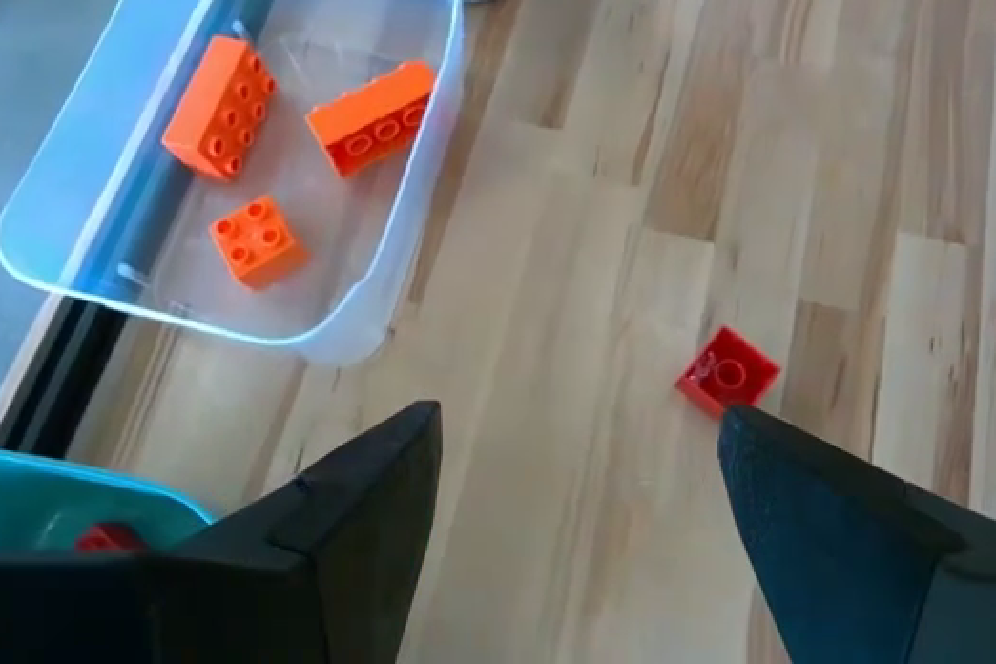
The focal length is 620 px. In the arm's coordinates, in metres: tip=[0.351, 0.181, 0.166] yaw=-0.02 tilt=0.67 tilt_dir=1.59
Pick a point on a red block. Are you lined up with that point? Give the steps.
Red block: at (729, 376)
Going straight down, the gripper lands at: (575, 493)
Gap right in the picture ~ 0.070 m
Gap up in the picture ~ 0.049 m
Picture right, in the arm's axes = (cos(yaw), sin(yaw)) = (cos(-0.02), sin(-0.02)) = (1.000, -0.020)
Picture up, in the arm's axes = (-sin(yaw), cos(yaw)) = (0.020, 1.000)
Move = gap right * picture right + gap up * picture up = 0.070 * (1.000, -0.020) + 0.049 * (0.020, 1.000) = (0.071, 0.048) m
Goal = tip + move = (0.351, 0.181) + (0.071, 0.048) = (0.422, 0.229) m
Distance to move = sqrt(0.071**2 + 0.048**2) = 0.086 m
Lined up (within 0.02 m)? 0.086 >= 0.02, so no
